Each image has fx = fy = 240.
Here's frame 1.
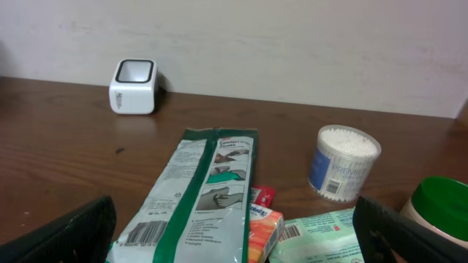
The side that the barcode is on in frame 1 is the left.
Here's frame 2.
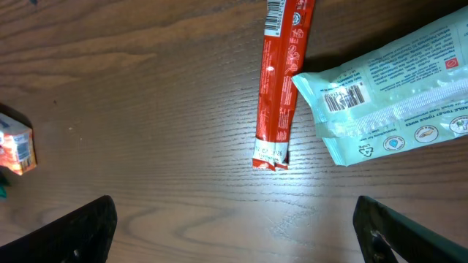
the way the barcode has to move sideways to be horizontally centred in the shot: left.
